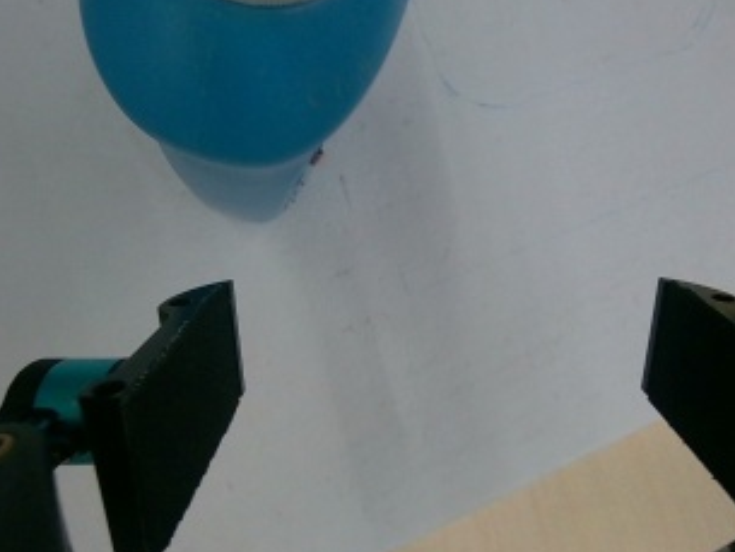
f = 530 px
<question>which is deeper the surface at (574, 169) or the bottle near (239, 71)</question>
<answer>Probably the surface at (574, 169).</answer>
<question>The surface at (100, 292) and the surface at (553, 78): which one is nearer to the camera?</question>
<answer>The surface at (100, 292) is nearer.</answer>
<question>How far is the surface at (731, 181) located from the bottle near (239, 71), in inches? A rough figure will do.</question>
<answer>I'd say 13 inches.</answer>
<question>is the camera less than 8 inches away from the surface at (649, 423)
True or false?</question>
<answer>false</answer>
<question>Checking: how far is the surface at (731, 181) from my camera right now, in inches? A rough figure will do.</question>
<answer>It's about 12 inches away.</answer>
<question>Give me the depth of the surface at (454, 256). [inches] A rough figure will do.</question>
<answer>The depth is 10 inches.</answer>
